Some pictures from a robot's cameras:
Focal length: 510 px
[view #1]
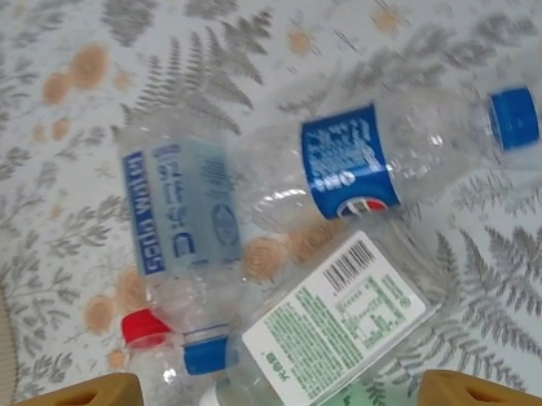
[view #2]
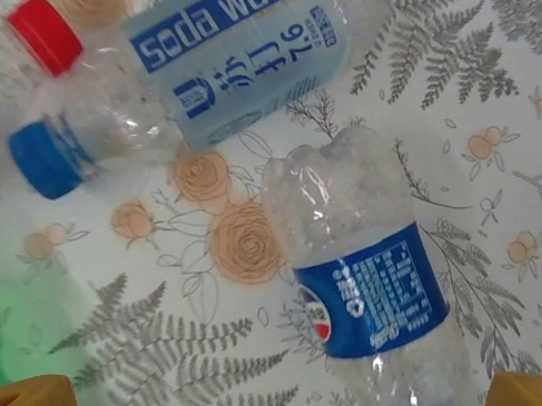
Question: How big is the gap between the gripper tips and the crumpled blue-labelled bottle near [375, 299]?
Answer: 10.8 centimetres

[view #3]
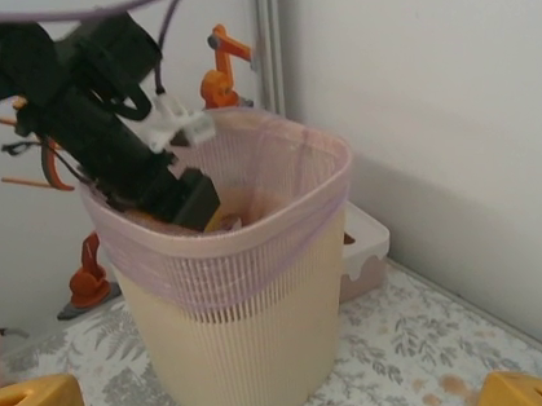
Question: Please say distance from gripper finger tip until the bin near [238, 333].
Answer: 39.4 centimetres

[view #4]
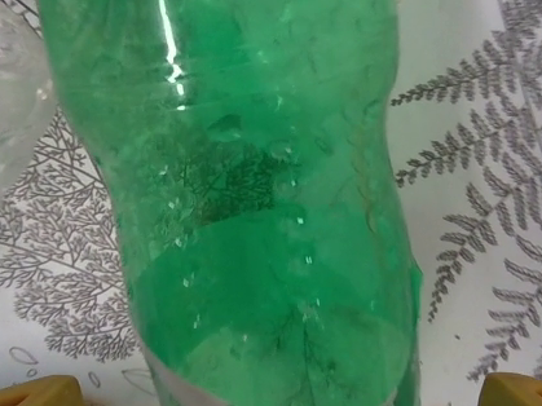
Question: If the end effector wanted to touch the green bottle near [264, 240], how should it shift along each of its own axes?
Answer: 0.3 centimetres left, 3.1 centimetres up, 0.4 centimetres forward

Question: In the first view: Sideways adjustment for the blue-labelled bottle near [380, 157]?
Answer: 4.9 centimetres right

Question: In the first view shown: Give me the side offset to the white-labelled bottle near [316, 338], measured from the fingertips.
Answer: 2.0 centimetres right

